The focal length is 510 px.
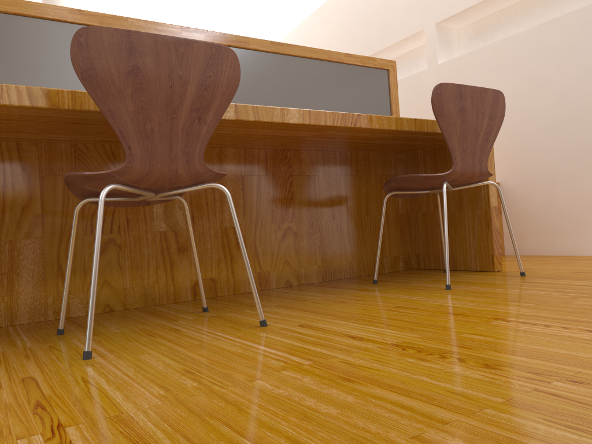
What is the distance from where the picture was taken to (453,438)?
0.54 metres

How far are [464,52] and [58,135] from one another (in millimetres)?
2693

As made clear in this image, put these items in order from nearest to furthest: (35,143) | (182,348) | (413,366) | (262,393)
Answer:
(262,393) < (413,366) < (182,348) < (35,143)

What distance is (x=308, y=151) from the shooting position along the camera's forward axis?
2.16 meters

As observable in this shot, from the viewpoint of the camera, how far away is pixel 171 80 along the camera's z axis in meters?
1.15

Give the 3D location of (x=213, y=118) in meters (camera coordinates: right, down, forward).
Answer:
(-0.20, -0.25, 1.23)

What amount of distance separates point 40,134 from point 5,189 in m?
0.21

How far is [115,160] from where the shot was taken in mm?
1730

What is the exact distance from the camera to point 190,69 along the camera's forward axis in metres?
1.18

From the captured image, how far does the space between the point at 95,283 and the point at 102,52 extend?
19.0 inches

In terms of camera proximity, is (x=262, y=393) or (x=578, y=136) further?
(x=578, y=136)

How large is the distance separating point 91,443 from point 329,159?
1.75 metres

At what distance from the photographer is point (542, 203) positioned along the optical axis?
8.89ft

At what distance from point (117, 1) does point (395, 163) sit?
5.28m

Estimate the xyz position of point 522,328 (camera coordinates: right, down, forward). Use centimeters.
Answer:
(46, 21, 104)

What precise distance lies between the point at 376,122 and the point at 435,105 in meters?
0.20

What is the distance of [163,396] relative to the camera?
75 centimetres

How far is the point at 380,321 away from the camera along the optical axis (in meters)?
1.21

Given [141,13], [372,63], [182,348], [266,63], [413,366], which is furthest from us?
[141,13]

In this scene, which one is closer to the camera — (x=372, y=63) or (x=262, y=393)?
(x=262, y=393)

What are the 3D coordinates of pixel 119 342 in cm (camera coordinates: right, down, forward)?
(-41, 28, 118)

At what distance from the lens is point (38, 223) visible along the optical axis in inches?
62.8

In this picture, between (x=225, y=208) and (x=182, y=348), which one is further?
(x=225, y=208)
